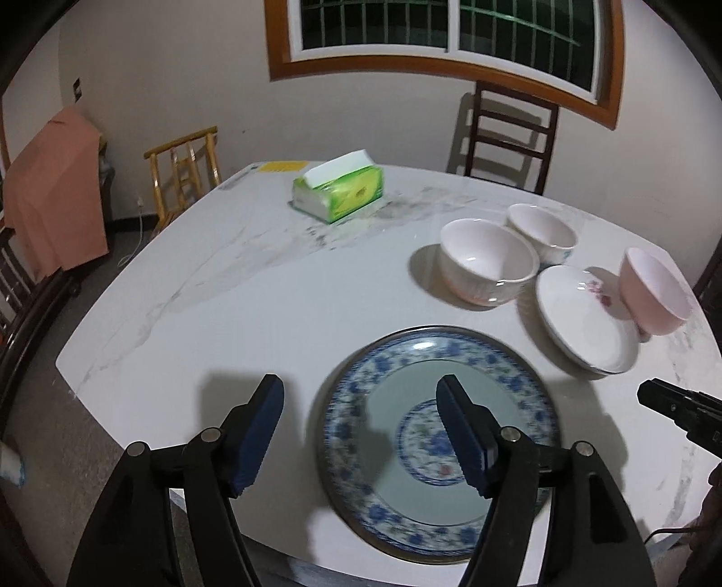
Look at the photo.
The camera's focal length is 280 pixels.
From the camera, how far is the white marble table at 252,289 (millimeters)? Just the number. 326
Which one is less deep in the scene, the blue-and-white floral plate at 432,434 or the yellow wooden chair at 185,167? blue-and-white floral plate
Am I right that the green tissue pack at 338,190 is closer to the camera than the dark chair at 509,136, or not? yes
Tell me if the spot at pixel 141,263 is nearer to the camera than 600 mm. yes
